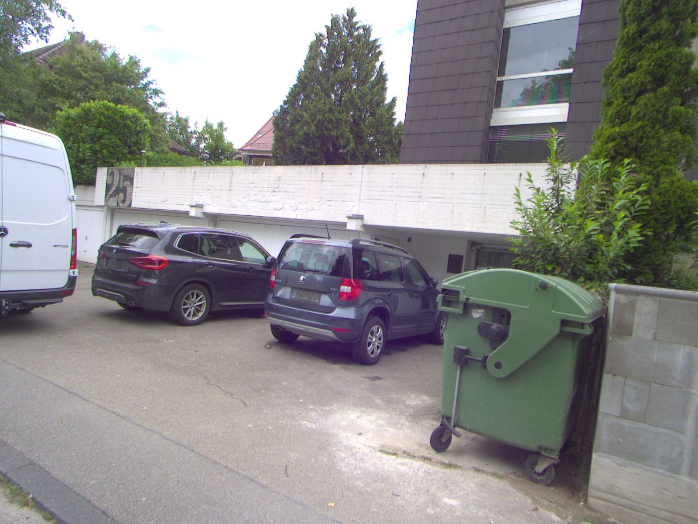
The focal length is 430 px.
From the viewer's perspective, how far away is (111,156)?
612 inches

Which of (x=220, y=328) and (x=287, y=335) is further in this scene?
(x=220, y=328)

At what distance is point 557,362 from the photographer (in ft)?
9.54

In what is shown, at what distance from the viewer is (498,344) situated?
9.98ft

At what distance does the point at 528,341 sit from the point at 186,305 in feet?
19.0

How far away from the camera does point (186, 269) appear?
7.00 meters

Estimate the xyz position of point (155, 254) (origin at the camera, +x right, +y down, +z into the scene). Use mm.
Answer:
(-3063, -105, 6740)

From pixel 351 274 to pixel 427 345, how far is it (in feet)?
9.52

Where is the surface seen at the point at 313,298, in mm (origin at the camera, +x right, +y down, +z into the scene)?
(-498, 479, 5880)

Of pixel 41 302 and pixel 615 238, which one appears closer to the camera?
pixel 615 238

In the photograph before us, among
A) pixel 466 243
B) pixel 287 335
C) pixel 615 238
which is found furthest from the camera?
pixel 466 243

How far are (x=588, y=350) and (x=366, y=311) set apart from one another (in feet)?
9.73

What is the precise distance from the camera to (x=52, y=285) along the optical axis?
5.77 meters

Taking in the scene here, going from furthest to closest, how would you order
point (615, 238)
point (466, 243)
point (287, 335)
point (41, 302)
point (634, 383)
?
1. point (466, 243)
2. point (287, 335)
3. point (41, 302)
4. point (615, 238)
5. point (634, 383)

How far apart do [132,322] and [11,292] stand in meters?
1.91

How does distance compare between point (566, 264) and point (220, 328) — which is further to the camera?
point (220, 328)

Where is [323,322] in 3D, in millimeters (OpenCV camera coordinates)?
(-328, 759, 5537)

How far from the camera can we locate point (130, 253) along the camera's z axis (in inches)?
265

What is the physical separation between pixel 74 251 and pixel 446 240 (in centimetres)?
829

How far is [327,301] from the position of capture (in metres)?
5.69

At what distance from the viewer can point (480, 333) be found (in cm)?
324

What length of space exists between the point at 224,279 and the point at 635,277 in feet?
20.0

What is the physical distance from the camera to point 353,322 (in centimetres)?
561
